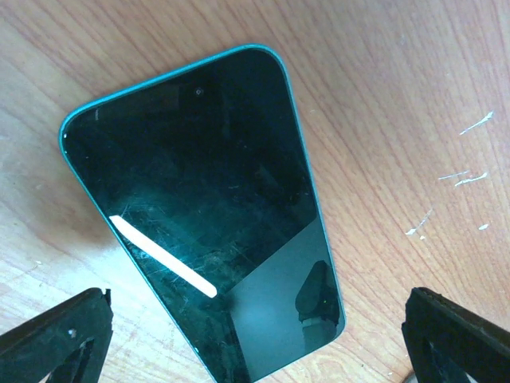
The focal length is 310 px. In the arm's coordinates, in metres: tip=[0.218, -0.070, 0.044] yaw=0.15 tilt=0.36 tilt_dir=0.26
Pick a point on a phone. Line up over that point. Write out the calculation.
Phone: at (190, 159)
Spot straight below the gripper: (230, 256)
Offset right in the picture ≈ -0.013 m
Offset up in the picture ≈ 0.040 m
Picture right, in the arm's axes = (cos(yaw), sin(yaw)) = (cos(0.15), sin(0.15)) = (0.989, 0.149)
Picture up, in the arm's axes = (-sin(yaw), cos(yaw)) = (-0.149, 0.989)
Move = offset right × picture right + offset up × picture up = -0.013 × (0.989, 0.149) + 0.040 × (-0.149, 0.989) = (-0.019, 0.038) m
Goal = tip + move = (0.218, -0.070) + (-0.019, 0.038) = (0.199, -0.032) m
Distance to move = √((-0.019)² + 0.038²) = 0.042 m
Already lined up (within 0.02 m)? 0.042 ≥ 0.02, so no
